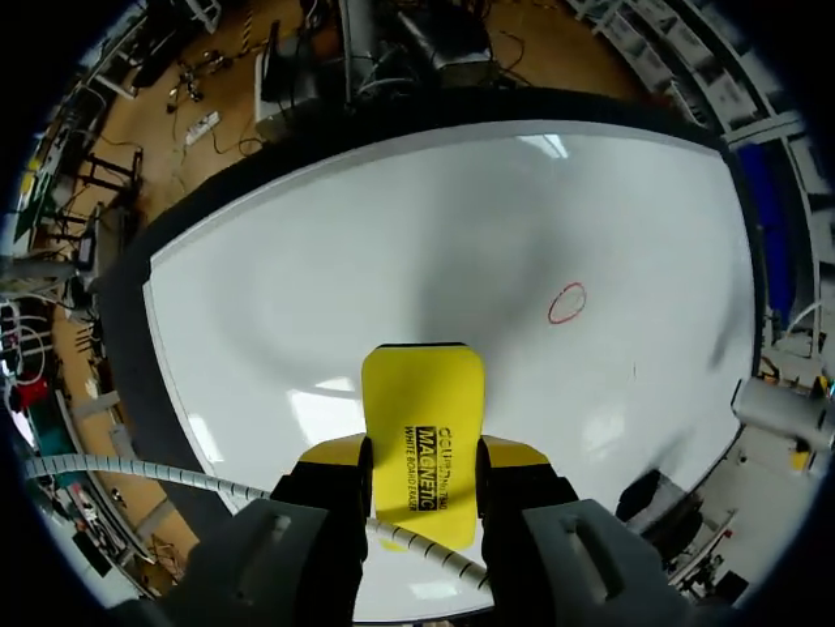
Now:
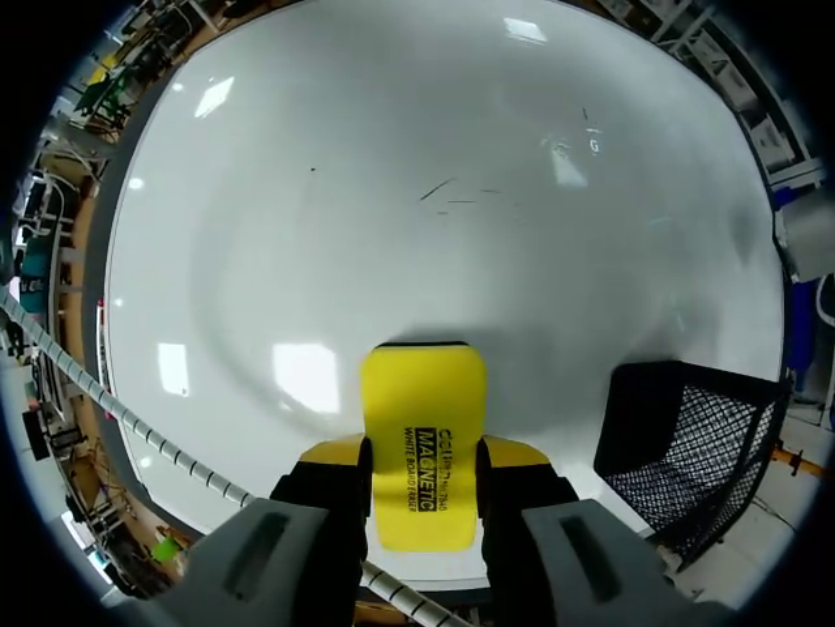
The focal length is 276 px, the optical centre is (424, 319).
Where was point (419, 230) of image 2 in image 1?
hidden
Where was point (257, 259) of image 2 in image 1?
hidden
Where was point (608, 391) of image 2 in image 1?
[621, 497]
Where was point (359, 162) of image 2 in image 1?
hidden
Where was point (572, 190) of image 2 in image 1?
[615, 437]
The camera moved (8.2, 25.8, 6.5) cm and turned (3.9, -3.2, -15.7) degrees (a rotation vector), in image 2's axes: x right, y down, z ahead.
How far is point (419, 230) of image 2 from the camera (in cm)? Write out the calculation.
Same point in image 1: hidden, so can't triangulate
Depth by eye ≈ 12.9 cm
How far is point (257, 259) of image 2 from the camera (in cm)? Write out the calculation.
Same point in image 1: hidden, so can't triangulate
Depth by eye ≈ 13.1 cm
